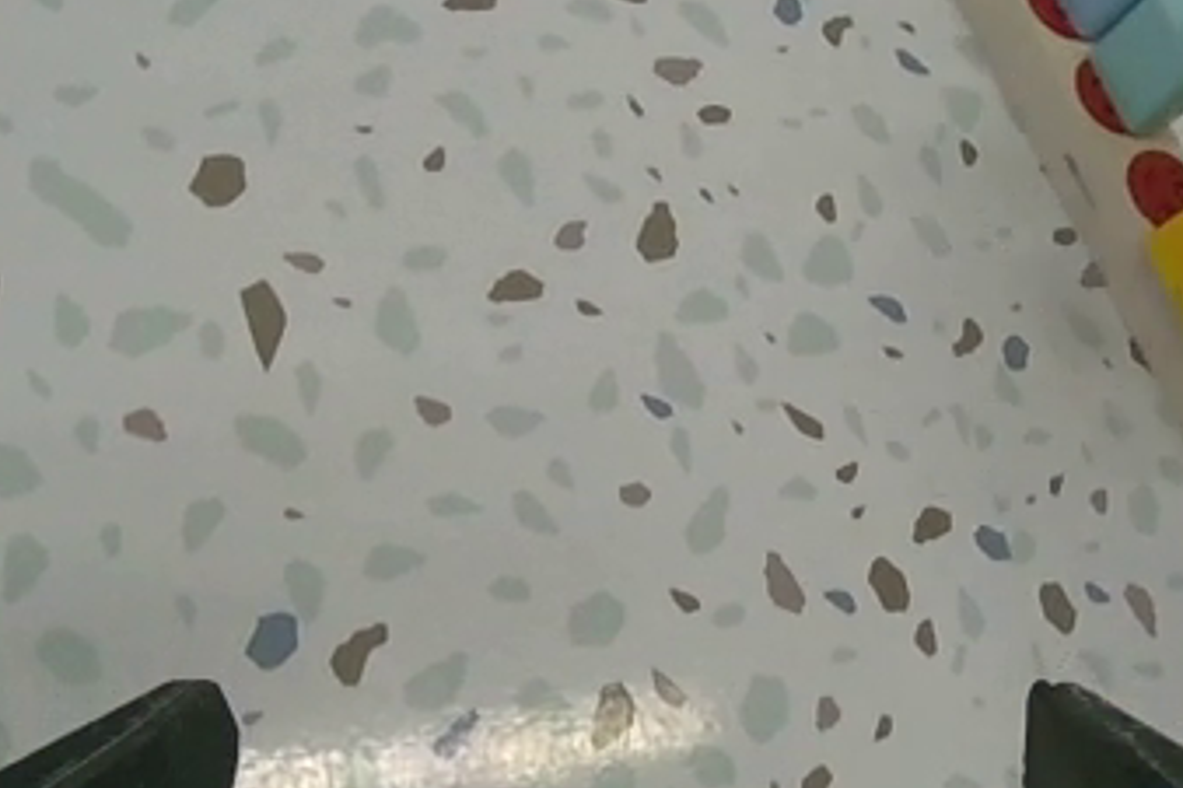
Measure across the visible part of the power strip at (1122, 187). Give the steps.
Physical span ≈ 4.9 cm
Edge pixels: (1070, 217), (1180, 156)
Span in the image = √((1180 − 1070)² + (217 − 156)²) = 126 px
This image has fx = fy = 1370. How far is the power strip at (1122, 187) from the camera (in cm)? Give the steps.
Depth = focal length × physical span / span in the image = 1370 × 4.9 / 126 = 53.3 cm
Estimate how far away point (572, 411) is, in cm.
41.4
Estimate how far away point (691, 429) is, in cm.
43.2
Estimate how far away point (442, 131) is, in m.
0.429
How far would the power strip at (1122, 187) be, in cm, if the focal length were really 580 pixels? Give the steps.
Depth = focal length × physical span / span in the image = 580 × 4.9 / 126 = 22.6 cm
